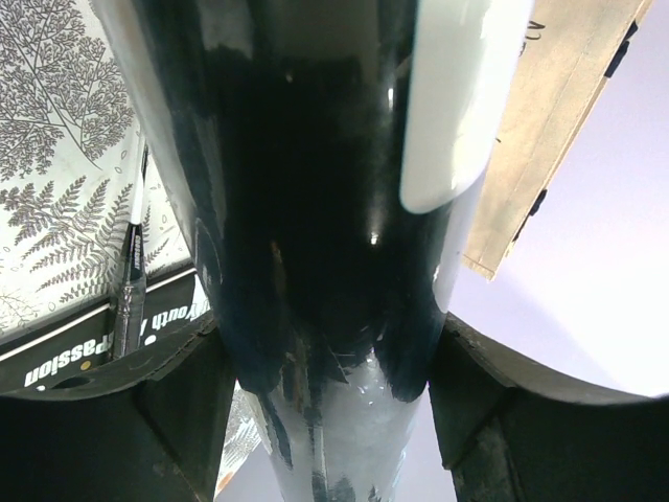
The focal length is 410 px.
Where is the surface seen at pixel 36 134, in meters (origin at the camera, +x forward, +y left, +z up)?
(0.244, 0.182, 0.073)

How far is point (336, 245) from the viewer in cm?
7.4

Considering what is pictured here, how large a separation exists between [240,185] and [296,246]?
0.014 m

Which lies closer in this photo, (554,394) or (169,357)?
(554,394)

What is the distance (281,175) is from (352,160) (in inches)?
0.45

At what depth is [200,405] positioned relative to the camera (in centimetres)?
10.0

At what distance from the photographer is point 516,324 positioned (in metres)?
0.880

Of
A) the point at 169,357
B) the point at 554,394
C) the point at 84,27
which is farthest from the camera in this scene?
the point at 84,27

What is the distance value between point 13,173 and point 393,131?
0.900 ft

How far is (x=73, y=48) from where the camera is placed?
239mm

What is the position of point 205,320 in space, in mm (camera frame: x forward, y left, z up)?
(116, 37, -19)

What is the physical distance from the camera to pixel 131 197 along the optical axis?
32.0cm

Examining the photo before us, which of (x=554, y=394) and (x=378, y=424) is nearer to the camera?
(x=554, y=394)

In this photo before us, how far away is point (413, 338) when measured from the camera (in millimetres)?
99

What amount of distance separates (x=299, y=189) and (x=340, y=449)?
0.087 metres

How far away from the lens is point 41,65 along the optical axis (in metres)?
0.230

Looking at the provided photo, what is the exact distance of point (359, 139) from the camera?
0.062m
